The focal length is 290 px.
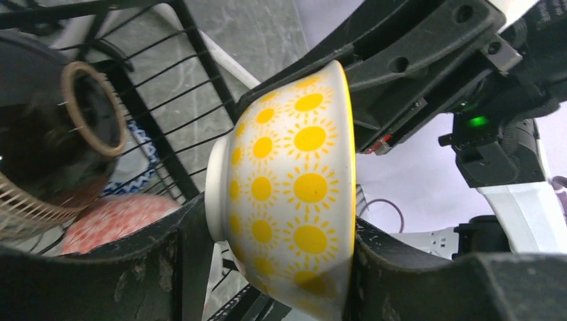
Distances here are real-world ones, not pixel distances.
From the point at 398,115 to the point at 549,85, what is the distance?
11.9cm

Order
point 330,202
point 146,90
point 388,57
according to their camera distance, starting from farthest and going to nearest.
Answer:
point 146,90, point 388,57, point 330,202

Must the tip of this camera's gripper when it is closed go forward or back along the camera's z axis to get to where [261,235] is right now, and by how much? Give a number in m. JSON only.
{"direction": "back", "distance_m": 0.052}

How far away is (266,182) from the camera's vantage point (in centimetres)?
9.6

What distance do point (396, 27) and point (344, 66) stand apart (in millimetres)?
32

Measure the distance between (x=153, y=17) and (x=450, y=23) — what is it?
49.3cm

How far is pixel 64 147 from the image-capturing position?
0.443 feet

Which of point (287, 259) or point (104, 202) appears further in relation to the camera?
point (104, 202)

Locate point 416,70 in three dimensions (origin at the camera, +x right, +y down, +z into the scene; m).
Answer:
(0.064, -0.044, 0.136)

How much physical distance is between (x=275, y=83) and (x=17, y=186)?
0.406 feet

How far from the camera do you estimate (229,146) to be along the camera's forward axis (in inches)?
4.52

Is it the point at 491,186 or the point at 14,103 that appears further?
the point at 491,186

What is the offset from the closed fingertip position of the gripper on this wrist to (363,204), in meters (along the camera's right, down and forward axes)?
(0.258, 0.116, 0.754)

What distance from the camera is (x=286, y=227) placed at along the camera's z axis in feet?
0.303

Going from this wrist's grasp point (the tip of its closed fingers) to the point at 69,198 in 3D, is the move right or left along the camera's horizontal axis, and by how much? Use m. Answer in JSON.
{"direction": "left", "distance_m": 0.104}

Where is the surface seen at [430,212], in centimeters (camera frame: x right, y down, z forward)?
(40.8, 13.9, 79.0)

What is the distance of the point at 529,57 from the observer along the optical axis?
0.183m

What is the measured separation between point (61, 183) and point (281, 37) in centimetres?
67.0

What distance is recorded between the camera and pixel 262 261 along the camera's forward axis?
99 mm

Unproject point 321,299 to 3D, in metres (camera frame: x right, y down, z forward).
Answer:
(0.010, 0.037, 0.076)

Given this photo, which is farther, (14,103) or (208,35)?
(208,35)

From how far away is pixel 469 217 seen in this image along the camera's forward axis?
730mm

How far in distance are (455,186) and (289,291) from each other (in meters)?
0.764

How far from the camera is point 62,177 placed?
139mm

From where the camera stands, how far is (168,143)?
0.415 meters

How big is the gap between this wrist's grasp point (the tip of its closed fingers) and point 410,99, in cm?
9.0

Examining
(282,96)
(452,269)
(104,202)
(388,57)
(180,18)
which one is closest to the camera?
(452,269)
